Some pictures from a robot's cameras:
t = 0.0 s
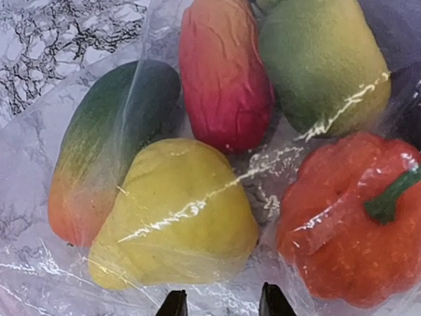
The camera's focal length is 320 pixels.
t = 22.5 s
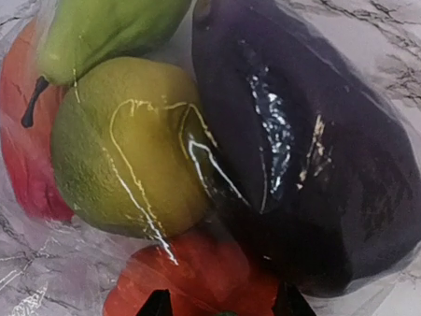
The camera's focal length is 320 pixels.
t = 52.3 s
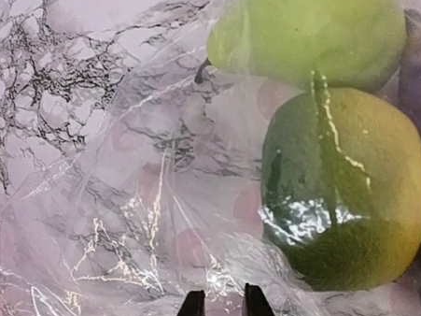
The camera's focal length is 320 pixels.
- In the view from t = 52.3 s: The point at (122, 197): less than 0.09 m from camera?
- no
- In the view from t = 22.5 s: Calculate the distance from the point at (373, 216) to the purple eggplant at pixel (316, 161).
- 0.027 m
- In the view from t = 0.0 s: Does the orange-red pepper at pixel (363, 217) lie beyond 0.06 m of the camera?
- yes
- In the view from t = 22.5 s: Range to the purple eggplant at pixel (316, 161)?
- 0.087 m
